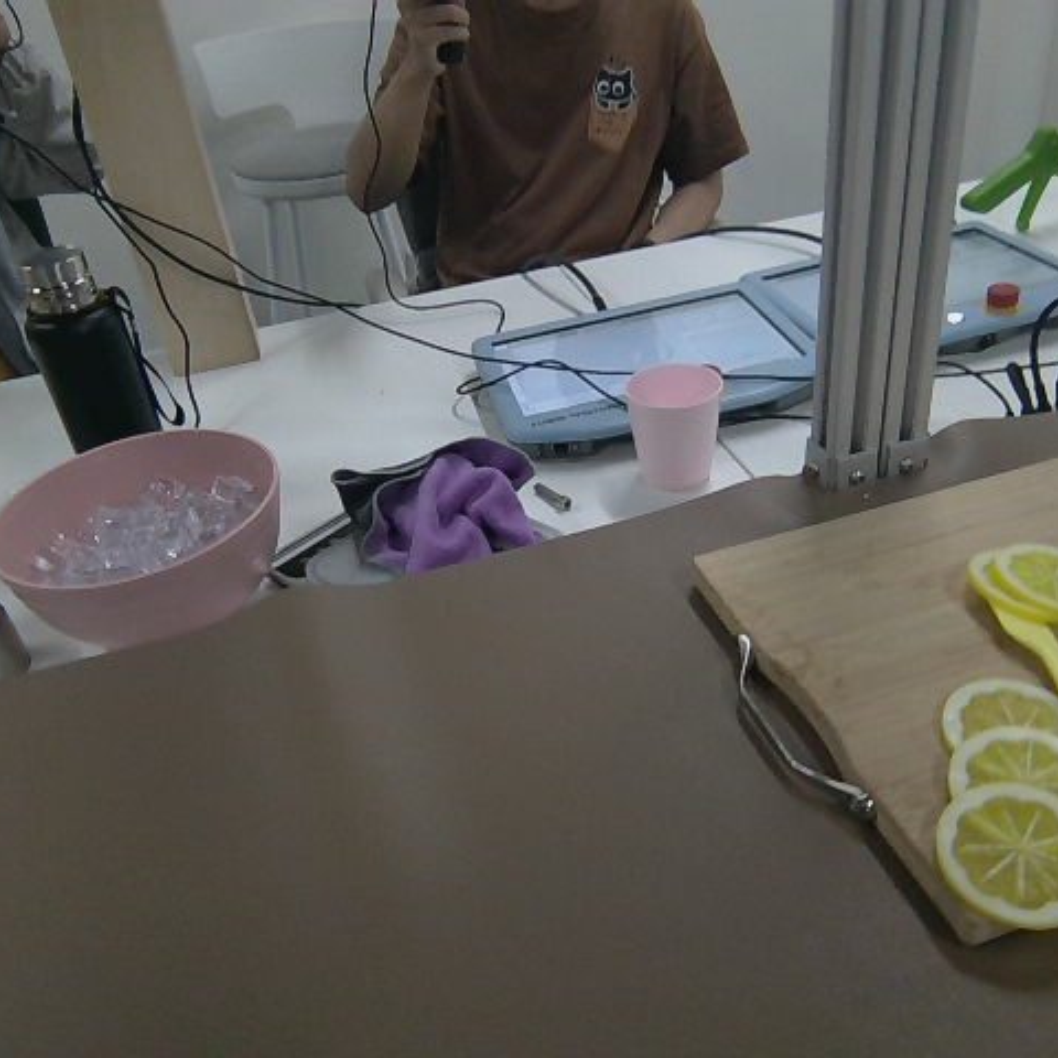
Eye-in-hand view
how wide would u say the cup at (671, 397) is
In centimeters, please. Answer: Approximately 6.4 cm.
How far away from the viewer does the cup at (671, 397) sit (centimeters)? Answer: Depth: 80.5 cm.
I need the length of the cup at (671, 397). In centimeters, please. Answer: close to 10.0 cm
